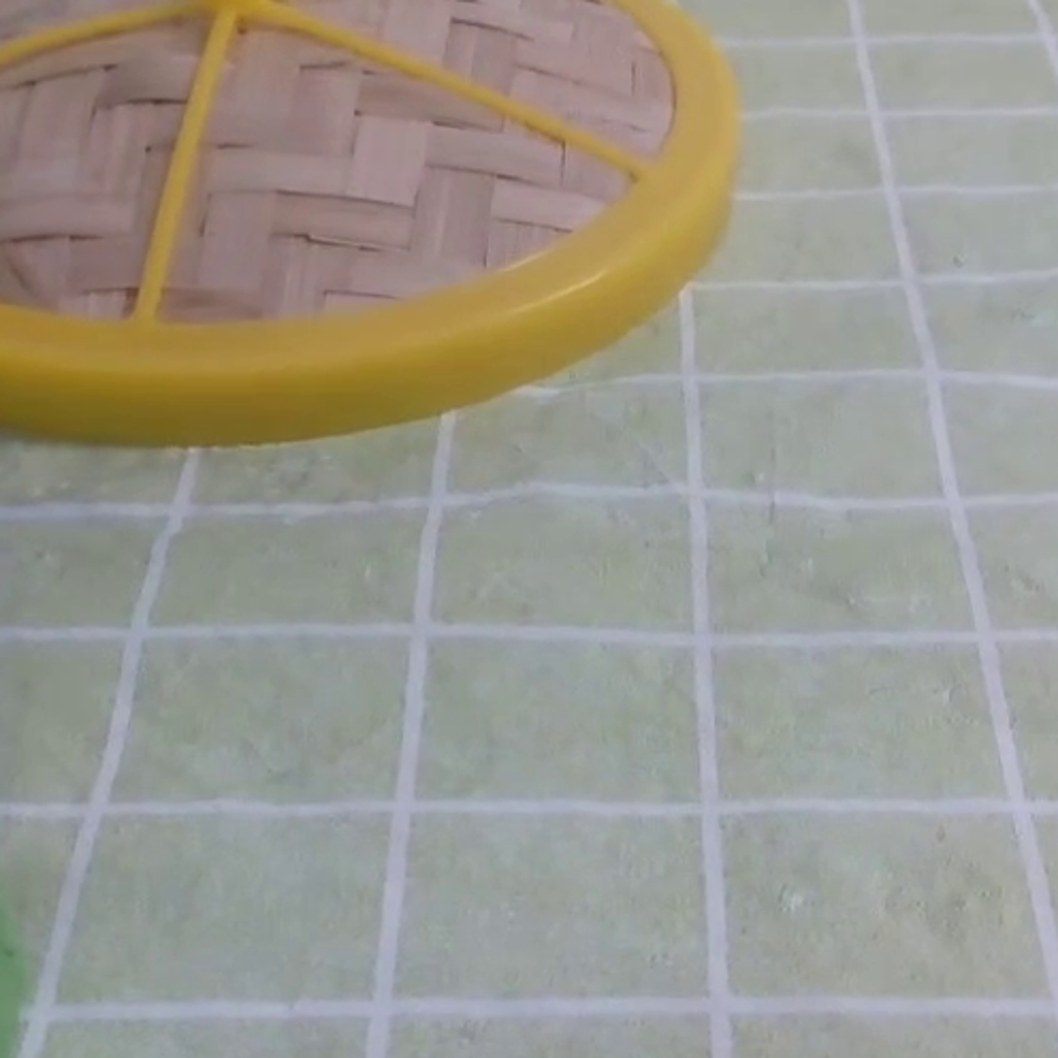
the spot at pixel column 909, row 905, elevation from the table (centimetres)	0.0
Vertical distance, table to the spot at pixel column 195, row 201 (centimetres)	2.5
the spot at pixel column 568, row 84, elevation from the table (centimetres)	2.3
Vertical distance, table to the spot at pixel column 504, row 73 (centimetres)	2.7
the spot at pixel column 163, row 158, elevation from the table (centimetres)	2.8
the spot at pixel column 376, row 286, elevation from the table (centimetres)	1.7
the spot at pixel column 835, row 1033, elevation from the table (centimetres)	0.0
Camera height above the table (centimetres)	21.6
